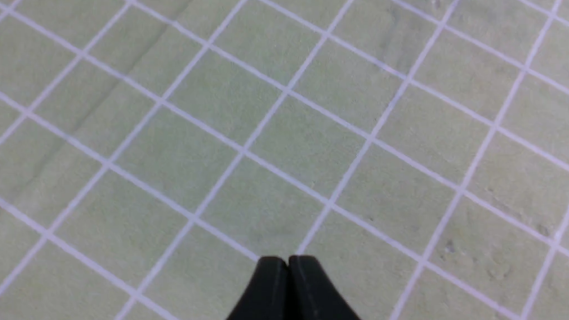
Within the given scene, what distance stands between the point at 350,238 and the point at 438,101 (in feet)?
0.274

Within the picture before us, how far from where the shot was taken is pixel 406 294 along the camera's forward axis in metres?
0.216

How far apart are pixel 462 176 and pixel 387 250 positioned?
52 millimetres

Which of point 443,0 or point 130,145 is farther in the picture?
point 443,0

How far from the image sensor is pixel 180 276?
213mm

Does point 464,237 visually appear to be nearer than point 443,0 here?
Yes

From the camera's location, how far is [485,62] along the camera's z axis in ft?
0.857

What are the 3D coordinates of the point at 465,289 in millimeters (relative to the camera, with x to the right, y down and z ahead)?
(77, 55, 218)

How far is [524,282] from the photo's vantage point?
0.221 meters

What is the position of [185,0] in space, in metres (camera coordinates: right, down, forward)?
(-0.052, -0.084, 0.264)

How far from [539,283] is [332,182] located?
9.9 centimetres

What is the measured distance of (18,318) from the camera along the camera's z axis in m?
0.202

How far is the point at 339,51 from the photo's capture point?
25.9 centimetres

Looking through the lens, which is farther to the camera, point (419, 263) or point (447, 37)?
point (447, 37)

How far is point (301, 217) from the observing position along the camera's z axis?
8.88 inches

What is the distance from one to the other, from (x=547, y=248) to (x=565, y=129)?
62 millimetres

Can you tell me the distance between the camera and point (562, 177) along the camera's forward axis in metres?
0.241

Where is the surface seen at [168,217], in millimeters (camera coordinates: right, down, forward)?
(-51, 25, 222)

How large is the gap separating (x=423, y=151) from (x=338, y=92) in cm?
5.0

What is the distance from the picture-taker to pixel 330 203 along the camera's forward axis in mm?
229

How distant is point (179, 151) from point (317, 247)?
7.7cm
